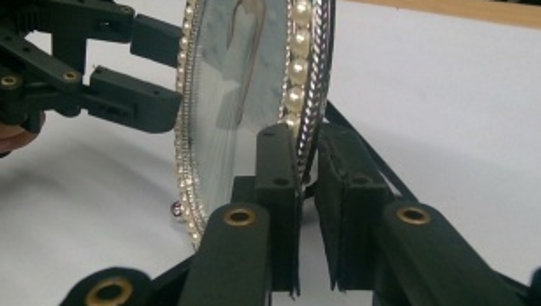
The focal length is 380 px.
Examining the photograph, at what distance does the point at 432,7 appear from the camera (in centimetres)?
41.1

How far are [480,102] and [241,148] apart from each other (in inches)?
7.89

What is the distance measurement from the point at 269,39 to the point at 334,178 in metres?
0.07

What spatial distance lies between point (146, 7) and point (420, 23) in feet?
1.07

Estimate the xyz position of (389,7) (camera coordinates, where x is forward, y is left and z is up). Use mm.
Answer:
(397, -126, 154)

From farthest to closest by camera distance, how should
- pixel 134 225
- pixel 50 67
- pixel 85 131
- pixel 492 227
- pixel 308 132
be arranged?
pixel 85 131 → pixel 134 225 → pixel 492 227 → pixel 50 67 → pixel 308 132

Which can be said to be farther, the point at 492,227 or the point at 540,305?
the point at 492,227

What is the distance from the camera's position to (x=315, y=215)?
21.7cm

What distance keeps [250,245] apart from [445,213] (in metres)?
0.18

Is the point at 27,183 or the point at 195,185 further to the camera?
the point at 27,183

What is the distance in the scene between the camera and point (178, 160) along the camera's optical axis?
21.2 cm

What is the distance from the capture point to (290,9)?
0.11 m

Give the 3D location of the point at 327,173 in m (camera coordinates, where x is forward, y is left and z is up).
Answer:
(0.089, -0.013, -0.005)

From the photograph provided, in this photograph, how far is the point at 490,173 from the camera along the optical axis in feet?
0.74

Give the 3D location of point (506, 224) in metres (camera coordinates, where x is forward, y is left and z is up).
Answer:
(0.200, -0.124, -0.037)

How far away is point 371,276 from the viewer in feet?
0.26

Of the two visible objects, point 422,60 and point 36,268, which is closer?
point 36,268

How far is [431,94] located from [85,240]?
0.26 metres

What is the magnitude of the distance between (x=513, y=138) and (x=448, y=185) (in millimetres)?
65

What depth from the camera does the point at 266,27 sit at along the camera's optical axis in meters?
0.14

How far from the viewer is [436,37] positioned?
0.34 m

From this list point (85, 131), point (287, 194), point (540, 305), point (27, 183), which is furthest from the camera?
point (85, 131)

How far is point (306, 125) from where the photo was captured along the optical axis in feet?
0.35
